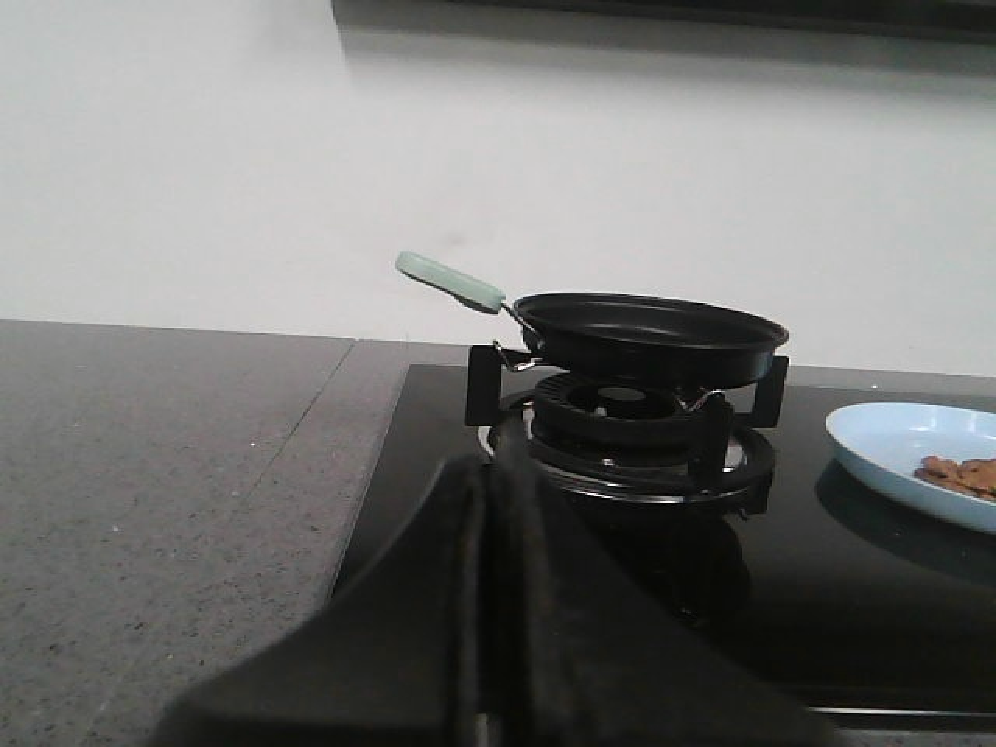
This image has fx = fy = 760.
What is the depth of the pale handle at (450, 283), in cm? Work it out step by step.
Physical size ≈ 6.6 cm
Edge pixels: (398, 260), (504, 307)
Size in the image = √((504 - 398)² + (307 - 260)²) = 116 px
Distance = focal length × physical size / size in the image = 760 × 6.6 / 116 = 43.2 cm
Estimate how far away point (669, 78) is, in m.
0.691
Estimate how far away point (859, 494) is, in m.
0.440
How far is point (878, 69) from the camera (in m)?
0.696
